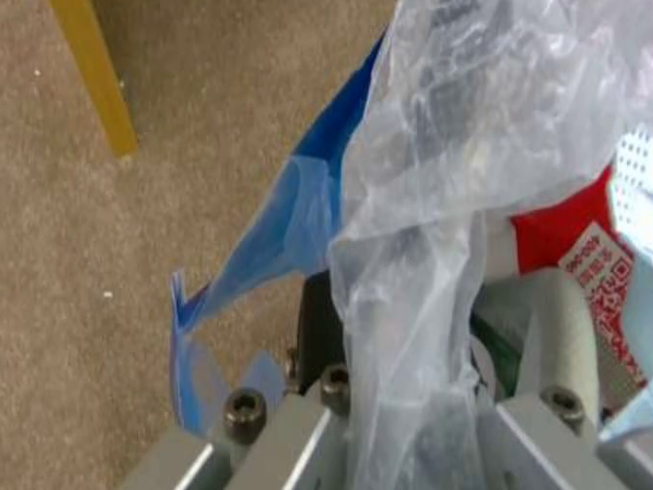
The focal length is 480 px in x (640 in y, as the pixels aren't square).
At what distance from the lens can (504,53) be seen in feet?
0.333

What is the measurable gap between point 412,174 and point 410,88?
0.016m

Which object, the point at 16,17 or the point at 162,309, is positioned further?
the point at 16,17

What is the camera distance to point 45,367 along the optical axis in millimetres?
419

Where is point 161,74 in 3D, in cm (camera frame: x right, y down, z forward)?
(-18.6, -14.4, 53.8)

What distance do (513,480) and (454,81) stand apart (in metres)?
0.062

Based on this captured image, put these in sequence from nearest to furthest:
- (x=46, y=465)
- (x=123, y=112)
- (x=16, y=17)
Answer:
(x=46, y=465) → (x=123, y=112) → (x=16, y=17)

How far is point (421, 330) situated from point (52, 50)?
576 millimetres

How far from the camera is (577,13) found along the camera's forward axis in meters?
0.102

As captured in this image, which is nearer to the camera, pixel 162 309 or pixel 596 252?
pixel 596 252

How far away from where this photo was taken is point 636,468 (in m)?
0.077

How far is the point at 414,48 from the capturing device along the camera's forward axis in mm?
111

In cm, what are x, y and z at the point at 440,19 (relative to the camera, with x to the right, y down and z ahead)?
(2.6, -3.8, 10.9)

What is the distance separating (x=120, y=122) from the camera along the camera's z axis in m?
0.466

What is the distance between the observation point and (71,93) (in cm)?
51.6

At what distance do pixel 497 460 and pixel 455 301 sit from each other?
2.4cm

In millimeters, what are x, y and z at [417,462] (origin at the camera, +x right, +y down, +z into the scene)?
(17, 31, 89)

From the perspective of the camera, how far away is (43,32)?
540 mm

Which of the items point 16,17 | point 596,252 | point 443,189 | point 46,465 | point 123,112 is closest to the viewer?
point 443,189

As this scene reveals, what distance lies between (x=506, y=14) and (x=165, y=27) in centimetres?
53.8

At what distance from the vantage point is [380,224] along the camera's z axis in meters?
0.102

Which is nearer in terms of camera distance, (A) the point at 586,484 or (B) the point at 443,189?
(A) the point at 586,484

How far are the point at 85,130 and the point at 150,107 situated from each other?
2.70 inches
